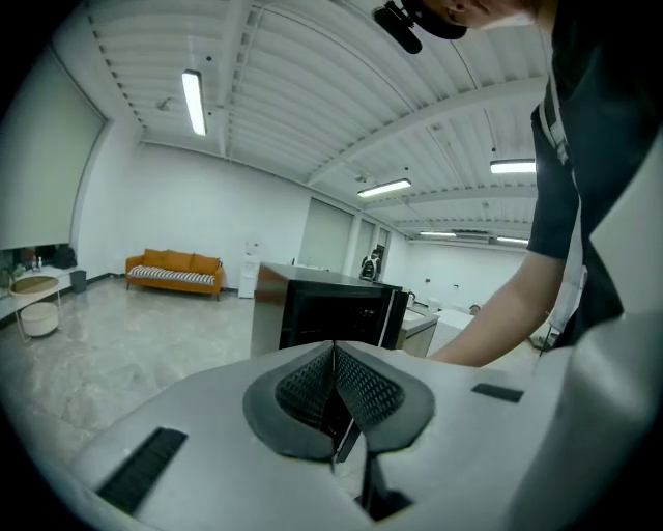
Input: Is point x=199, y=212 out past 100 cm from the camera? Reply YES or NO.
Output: YES
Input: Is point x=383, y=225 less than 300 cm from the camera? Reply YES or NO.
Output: NO
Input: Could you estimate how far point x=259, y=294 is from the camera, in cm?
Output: 54.5 cm
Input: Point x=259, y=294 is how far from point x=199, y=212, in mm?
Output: 3176 mm
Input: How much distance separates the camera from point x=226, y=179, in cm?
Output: 259.9 cm
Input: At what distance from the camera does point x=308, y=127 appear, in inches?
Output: 71.0 in
